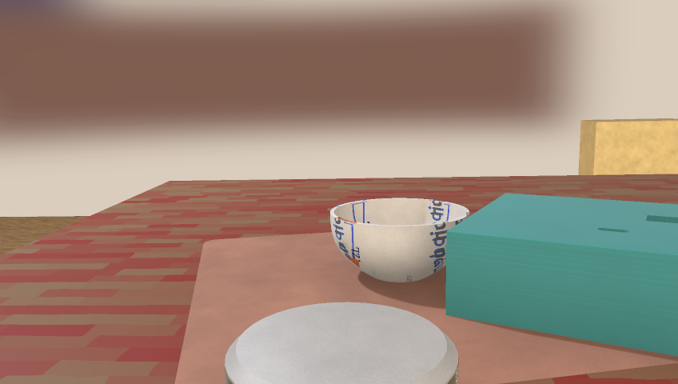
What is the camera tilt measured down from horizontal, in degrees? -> 10 deg
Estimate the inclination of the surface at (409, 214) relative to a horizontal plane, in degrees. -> 81 deg
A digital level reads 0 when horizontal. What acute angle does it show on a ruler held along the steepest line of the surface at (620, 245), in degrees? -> 1 deg
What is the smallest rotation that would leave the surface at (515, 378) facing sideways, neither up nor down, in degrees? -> 89 deg
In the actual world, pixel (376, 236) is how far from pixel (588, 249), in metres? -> 0.12m
